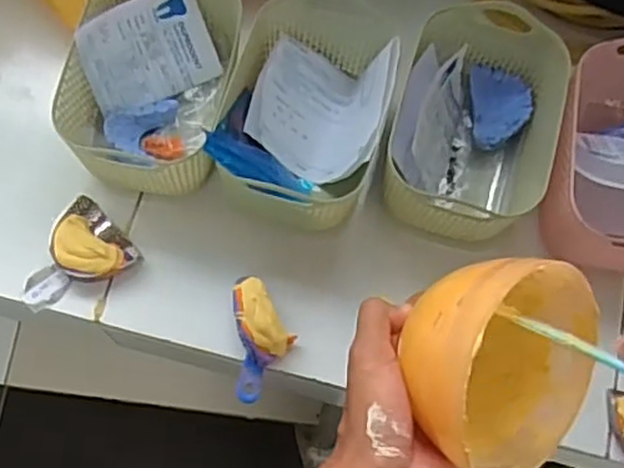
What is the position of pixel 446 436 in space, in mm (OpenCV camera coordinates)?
(67, 101, 354)

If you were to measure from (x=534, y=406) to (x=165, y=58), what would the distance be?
385mm

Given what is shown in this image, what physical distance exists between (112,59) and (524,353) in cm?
37.6

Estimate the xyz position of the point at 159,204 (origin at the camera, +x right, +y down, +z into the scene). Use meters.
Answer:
(-0.124, -0.024, 0.575)

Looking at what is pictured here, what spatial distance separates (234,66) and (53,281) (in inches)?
8.57

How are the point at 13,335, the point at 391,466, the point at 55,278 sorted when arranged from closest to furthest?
1. the point at 391,466
2. the point at 55,278
3. the point at 13,335

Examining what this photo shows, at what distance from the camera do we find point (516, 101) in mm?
601

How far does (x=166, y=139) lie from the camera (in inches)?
22.89

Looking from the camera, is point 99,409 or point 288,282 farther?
point 99,409

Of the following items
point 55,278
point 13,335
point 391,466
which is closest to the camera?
point 391,466

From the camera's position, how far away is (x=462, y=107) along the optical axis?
613 mm

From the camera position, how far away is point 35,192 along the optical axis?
58.7 cm

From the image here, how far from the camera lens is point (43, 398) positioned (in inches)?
53.49

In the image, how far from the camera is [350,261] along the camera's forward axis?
572 millimetres

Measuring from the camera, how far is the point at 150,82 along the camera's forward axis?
58.4 cm

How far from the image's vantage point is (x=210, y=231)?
572 millimetres

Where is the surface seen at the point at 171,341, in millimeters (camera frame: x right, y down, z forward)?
(-109, 84, 551)

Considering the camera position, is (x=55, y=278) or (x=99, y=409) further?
(x=99, y=409)

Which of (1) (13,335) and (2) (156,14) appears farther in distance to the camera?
(1) (13,335)

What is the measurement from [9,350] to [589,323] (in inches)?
47.36

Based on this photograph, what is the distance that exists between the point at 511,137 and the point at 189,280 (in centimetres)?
29.2

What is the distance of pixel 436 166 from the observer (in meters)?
0.586

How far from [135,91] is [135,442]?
0.997 metres
